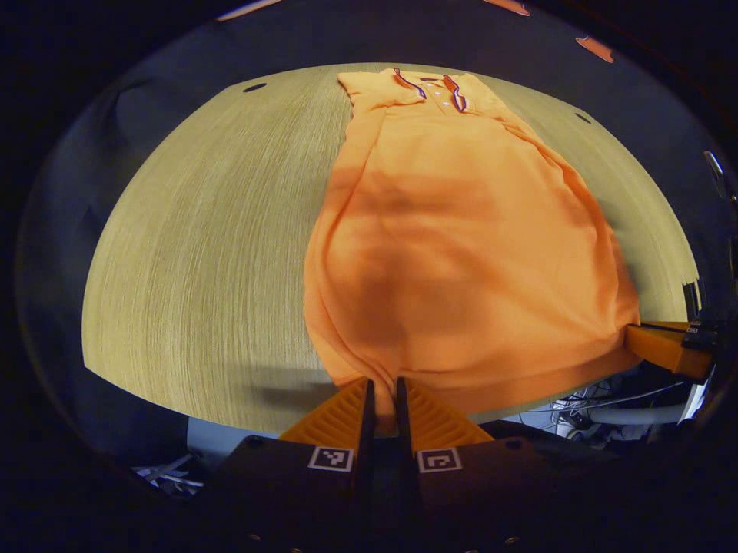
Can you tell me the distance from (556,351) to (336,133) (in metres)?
0.314

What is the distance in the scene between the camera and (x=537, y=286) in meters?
0.151

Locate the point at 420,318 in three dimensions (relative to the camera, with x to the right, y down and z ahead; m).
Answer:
(0.032, 0.030, 0.152)

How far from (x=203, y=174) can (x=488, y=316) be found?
32.8 centimetres

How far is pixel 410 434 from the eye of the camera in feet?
0.269

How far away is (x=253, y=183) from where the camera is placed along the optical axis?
20.2 centimetres

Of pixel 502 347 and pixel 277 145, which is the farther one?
pixel 277 145

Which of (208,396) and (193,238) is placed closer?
(208,396)

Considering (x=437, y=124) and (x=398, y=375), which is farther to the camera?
(x=437, y=124)

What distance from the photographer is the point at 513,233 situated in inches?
6.58

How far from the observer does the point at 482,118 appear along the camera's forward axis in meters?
0.229

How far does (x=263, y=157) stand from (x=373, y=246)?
0.176m

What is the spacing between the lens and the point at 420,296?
15.7 centimetres

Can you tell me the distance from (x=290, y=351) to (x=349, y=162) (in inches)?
7.06

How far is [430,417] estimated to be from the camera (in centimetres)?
9.5

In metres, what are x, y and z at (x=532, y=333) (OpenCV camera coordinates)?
(0.116, 0.046, 0.143)

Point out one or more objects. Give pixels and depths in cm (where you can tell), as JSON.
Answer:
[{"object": "collar", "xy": [436, 83]}, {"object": "orange shirt", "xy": [463, 254], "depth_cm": 16.2}]

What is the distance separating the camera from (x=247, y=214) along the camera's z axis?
188 millimetres
